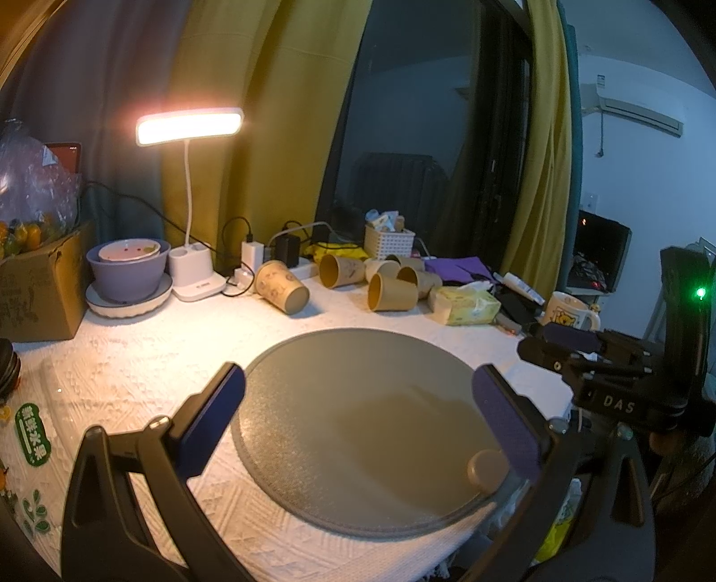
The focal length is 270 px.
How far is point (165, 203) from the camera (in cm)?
40.1
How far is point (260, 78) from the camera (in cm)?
39.5
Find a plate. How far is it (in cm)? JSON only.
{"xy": [162, 293], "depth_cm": 36.7}
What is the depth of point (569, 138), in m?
0.838
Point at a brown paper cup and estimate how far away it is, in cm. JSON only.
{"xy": [277, 284], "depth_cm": 43.8}
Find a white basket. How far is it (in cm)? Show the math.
Pixel: (379, 245)
Endpoints: (364, 241), (412, 246)
Apparent span = sqrt((412 - 364)**2 + (246 - 241)**2) = 48 px
Physical span ~ 12.3 cm
Depth = focal length * physical span / apparent span = 270 * 12.3 / 48 = 69.2 cm
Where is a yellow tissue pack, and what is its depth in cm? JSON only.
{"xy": [456, 305], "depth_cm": 47.2}
